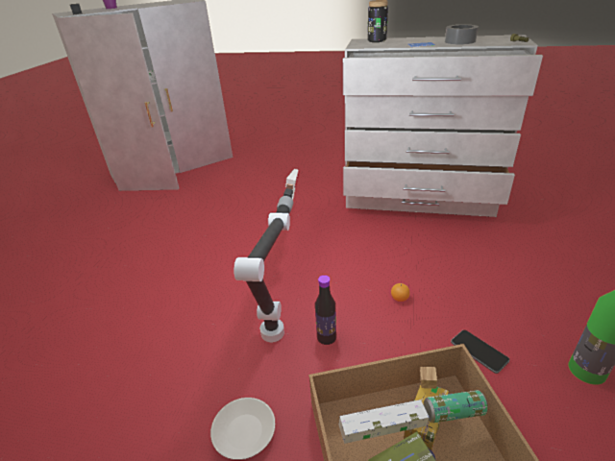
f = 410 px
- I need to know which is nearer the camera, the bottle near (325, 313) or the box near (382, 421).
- The box
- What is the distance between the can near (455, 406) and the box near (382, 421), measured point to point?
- 16.7 centimetres
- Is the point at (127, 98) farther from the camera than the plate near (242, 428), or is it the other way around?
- The point at (127, 98)
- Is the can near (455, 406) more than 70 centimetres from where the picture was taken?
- Yes
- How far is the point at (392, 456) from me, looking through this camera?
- 85.2 centimetres
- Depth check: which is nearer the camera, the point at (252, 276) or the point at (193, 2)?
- The point at (252, 276)
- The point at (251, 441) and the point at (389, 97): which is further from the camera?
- The point at (389, 97)
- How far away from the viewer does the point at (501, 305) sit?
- 129.9 centimetres
